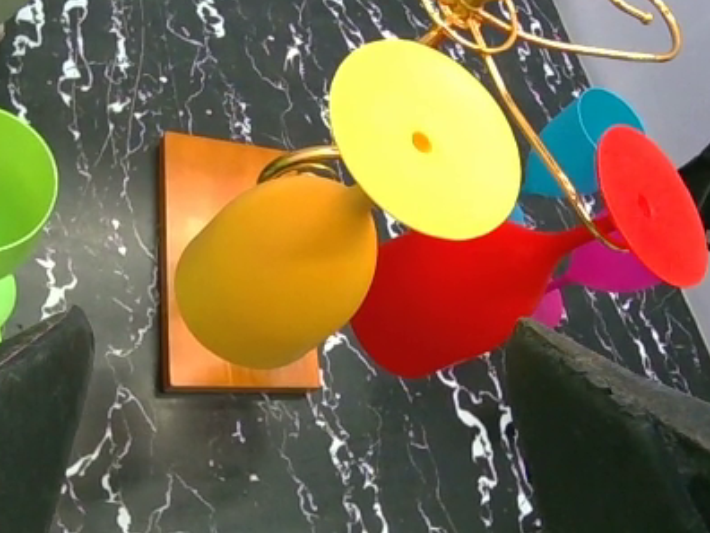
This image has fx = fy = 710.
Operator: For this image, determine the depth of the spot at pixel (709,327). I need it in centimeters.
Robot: Approx. 85.9 cm.
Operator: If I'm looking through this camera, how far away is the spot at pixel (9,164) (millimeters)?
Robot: Approx. 370 mm.
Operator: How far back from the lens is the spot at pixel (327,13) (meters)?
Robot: Approx. 0.744 m.
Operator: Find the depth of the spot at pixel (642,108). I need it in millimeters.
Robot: Approx. 942 mm.
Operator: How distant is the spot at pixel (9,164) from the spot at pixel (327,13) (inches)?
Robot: Approx. 18.1 in.
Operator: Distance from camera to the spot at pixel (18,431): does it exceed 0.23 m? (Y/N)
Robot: N.
